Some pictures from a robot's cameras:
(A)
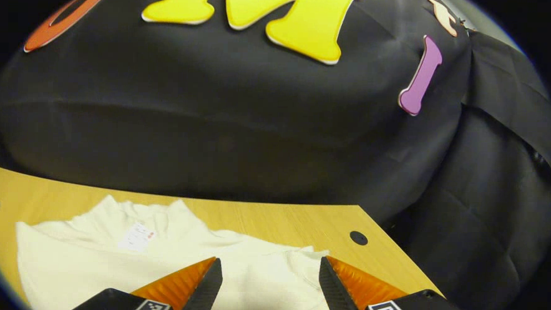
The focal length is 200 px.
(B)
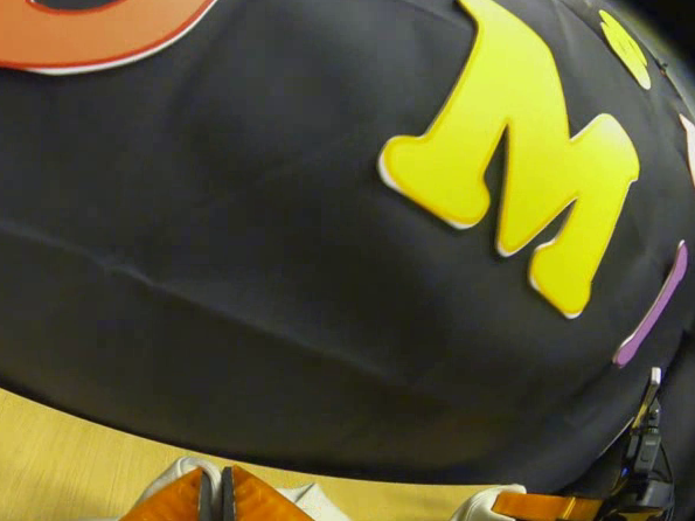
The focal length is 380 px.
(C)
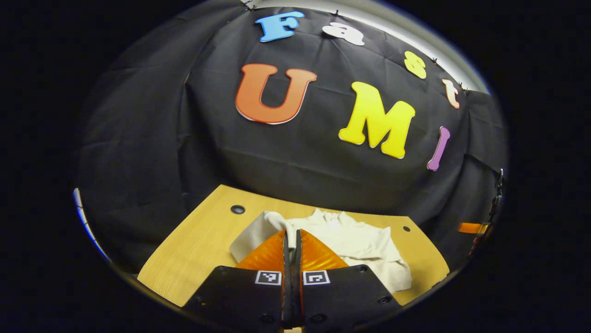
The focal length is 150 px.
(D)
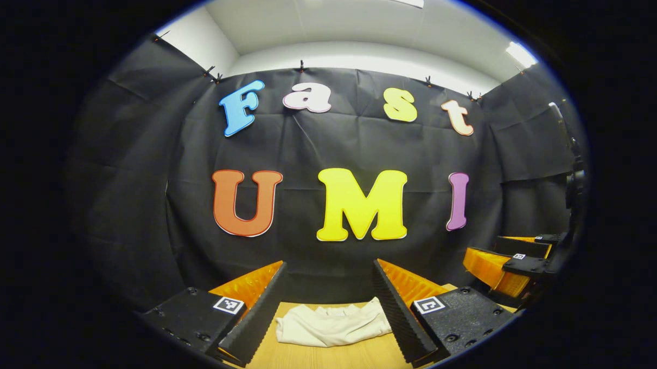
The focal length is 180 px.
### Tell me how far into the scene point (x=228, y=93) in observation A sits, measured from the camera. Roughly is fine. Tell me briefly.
293 millimeters from the camera.

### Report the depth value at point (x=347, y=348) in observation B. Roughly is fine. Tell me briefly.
About 328 millimeters from the camera.

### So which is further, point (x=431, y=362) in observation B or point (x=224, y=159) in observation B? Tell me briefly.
Looks like point (x=431, y=362) in observation B.

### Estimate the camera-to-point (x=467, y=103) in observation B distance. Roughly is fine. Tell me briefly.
It's roughly 295 millimeters from the lens.

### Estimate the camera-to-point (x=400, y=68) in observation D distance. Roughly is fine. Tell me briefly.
I'd say 788 millimeters.

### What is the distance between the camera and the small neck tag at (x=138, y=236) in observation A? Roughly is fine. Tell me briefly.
Around 193 millimeters.

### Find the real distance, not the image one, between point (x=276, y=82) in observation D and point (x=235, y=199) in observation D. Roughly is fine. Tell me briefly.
About 665 millimeters, straight-line.

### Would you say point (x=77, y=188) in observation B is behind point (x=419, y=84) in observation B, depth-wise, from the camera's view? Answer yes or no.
No

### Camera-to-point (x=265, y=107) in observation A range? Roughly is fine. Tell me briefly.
Point (x=265, y=107) in observation A sits about 327 millimeters away.

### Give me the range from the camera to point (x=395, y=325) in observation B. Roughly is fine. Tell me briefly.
Looks like 336 millimeters.

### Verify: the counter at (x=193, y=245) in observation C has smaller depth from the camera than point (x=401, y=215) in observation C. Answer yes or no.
Yes

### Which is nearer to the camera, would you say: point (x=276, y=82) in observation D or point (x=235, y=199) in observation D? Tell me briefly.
Point (x=235, y=199) in observation D is in front.

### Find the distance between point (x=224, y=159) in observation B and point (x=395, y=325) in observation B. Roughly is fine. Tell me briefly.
roughly 215 millimeters

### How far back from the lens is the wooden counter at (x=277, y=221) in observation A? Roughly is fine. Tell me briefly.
356 millimeters from the camera.

